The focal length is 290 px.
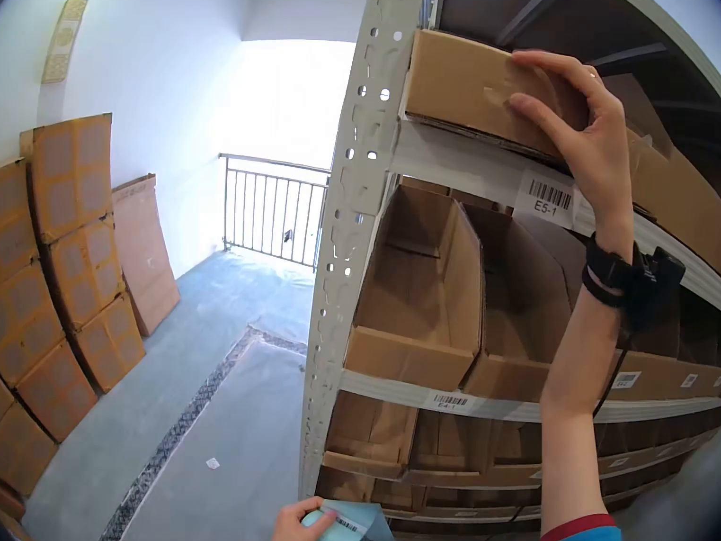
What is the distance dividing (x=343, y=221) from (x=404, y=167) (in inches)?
3.14

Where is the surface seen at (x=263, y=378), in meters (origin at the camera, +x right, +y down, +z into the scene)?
(-0.653, 0.728, 1.791)

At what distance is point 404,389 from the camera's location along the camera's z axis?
14.61 inches

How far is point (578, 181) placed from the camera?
0.16 m

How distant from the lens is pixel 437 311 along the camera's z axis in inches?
20.49

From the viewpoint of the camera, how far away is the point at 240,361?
1.97 m

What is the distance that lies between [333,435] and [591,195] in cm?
64.9

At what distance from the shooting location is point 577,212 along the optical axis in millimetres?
225

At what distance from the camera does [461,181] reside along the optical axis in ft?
0.79

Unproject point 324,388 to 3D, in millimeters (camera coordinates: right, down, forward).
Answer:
(-53, 173, 400)

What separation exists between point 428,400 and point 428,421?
317 millimetres

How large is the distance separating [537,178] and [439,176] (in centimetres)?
9.7

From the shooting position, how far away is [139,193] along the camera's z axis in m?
1.65

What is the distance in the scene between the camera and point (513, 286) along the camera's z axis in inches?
24.49

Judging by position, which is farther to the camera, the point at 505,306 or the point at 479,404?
the point at 505,306

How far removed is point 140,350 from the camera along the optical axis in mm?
1624

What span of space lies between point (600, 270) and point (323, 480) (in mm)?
945

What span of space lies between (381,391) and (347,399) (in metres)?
0.34

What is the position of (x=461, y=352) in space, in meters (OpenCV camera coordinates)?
(0.119, 0.096, 0.318)
